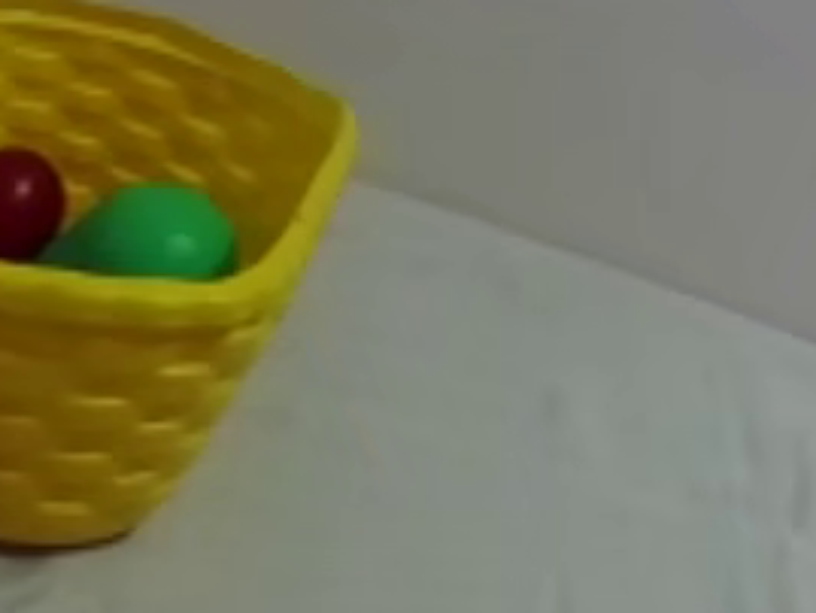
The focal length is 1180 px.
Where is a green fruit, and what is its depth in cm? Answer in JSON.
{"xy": [153, 232], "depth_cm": 41.1}
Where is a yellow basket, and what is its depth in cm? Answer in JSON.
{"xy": [4, 389], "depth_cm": 30.3}
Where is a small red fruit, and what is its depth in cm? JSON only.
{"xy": [10, 186], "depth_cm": 44.5}
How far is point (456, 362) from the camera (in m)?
0.52
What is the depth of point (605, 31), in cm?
57.6
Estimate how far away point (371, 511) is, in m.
0.43
